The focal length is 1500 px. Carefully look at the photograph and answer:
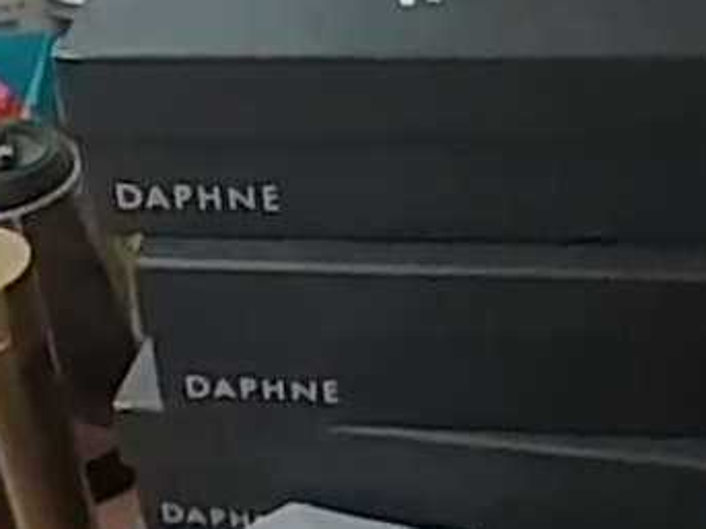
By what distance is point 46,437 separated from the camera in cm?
83.3

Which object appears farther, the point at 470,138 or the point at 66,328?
the point at 66,328

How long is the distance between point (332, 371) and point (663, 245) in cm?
16.1

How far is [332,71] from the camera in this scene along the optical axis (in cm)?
62.5

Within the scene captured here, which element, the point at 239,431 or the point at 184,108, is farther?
the point at 239,431

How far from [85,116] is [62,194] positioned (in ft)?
0.819

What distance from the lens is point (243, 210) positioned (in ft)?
2.203

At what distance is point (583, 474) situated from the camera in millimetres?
712

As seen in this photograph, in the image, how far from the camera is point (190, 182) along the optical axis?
2.178 feet

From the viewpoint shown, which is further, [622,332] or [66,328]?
[66,328]

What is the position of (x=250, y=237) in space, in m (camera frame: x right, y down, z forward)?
(-0.046, -0.012, 0.672)

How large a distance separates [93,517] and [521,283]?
38.4 cm

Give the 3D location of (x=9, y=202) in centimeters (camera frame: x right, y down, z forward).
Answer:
(-19.3, -3.5, 85.4)

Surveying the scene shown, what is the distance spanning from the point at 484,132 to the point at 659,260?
0.095 meters

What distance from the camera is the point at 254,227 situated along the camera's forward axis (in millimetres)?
673

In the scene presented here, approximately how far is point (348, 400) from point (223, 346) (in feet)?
0.209

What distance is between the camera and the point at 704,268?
0.645 metres

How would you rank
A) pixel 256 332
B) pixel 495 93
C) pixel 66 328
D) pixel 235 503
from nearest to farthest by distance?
pixel 495 93, pixel 256 332, pixel 235 503, pixel 66 328

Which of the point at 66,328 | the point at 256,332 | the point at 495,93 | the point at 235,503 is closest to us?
the point at 495,93

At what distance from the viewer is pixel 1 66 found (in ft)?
3.727

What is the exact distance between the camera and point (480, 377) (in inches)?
26.59

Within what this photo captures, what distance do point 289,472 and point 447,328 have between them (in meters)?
0.126

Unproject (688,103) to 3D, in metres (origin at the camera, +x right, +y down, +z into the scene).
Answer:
(0.137, -0.065, 0.610)
